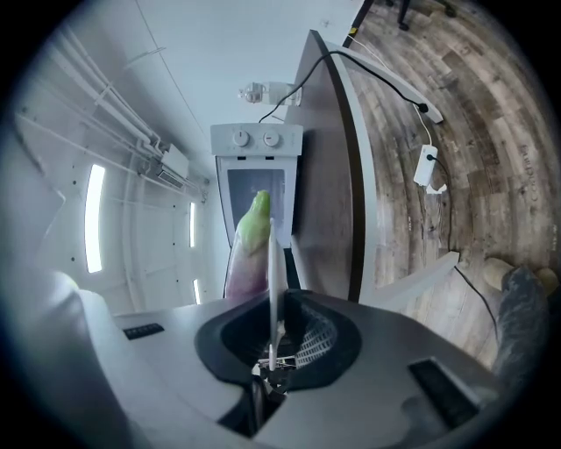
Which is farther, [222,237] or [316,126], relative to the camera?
[222,237]

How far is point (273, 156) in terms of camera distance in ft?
1.138

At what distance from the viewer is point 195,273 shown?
377.3cm

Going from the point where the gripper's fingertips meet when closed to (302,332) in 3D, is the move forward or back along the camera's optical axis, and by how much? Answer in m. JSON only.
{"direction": "back", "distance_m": 0.029}

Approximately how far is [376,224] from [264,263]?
0.194 m

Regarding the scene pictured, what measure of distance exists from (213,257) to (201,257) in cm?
50.4

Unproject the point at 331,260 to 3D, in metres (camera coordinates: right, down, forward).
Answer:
(0.091, 0.072, 0.227)

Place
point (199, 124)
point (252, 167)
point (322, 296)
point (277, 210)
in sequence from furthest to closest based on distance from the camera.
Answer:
point (199, 124) > point (277, 210) > point (252, 167) > point (322, 296)

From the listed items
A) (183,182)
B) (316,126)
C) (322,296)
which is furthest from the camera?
(183,182)

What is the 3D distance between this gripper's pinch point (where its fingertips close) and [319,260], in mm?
197

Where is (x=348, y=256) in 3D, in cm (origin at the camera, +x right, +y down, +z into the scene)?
(9.9, 5.2, 18.0)

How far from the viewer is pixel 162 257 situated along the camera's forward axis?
251.1 cm

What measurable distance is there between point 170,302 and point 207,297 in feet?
5.136

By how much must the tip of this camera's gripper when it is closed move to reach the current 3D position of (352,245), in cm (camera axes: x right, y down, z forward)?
(10.8, -1.9, 6.6)

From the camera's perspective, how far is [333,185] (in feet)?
0.700

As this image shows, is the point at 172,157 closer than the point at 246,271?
No

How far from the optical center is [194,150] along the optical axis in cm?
264.0

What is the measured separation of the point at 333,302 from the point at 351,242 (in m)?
0.119

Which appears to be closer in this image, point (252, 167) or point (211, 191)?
point (252, 167)

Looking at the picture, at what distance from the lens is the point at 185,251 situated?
3.394 m

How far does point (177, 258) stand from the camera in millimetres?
3019

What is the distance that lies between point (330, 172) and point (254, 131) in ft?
0.696

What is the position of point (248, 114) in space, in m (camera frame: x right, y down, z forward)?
(-0.553, -1.792, 1.823)

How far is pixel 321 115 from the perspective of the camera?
0.223 meters

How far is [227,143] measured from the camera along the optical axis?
0.289 metres

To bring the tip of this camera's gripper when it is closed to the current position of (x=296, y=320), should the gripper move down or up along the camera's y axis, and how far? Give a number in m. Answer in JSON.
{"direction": "down", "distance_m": 0.019}

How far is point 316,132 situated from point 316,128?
1.3cm
